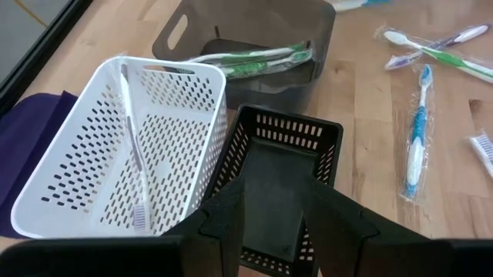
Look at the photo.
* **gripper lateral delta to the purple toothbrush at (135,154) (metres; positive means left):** 0.132
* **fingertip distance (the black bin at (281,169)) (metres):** 0.185
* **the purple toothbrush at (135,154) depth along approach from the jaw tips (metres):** 0.150
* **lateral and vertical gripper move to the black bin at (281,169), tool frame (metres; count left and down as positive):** [-0.028, 0.076]
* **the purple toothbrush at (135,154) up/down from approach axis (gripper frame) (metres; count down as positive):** 0.050
